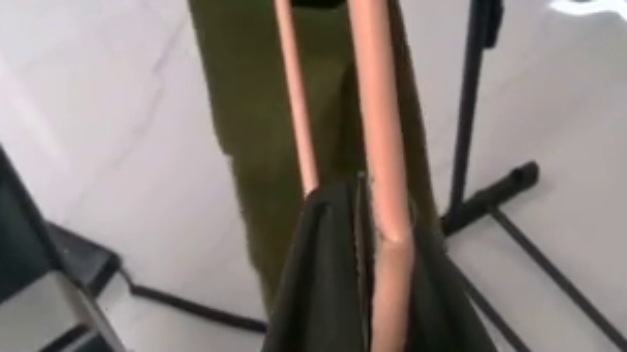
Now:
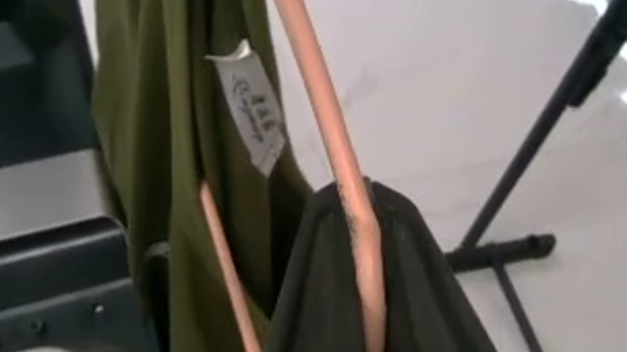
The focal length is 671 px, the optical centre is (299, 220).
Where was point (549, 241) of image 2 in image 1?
[532, 168]
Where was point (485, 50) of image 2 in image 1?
[413, 15]
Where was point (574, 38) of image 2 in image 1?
out of view
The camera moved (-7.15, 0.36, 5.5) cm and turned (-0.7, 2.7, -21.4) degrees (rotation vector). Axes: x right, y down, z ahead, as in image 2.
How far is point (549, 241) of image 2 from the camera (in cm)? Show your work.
Match in image 1: (532, 168)
Lens distortion: small
With the camera's turn undone = (532, 168) rotated by (0.7, -2.7, 21.4) degrees = (502, 242)
Parallax in x = 502 - 549 = -47 px
Pixels from centre = 502 - 299 = 203 px
Depth = (focal length * move right - pixels from centre * move ahead) / parallax = (671 * (-7.15) - 203 * 5.5) / (-47) = (-4797.65 - 1116.5) / (-47) = -5914.15 / (-47) = 125.8 cm
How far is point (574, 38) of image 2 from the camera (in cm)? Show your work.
Match in image 1: out of view, so can't triangulate
Estimated depth ~ 159.8 cm
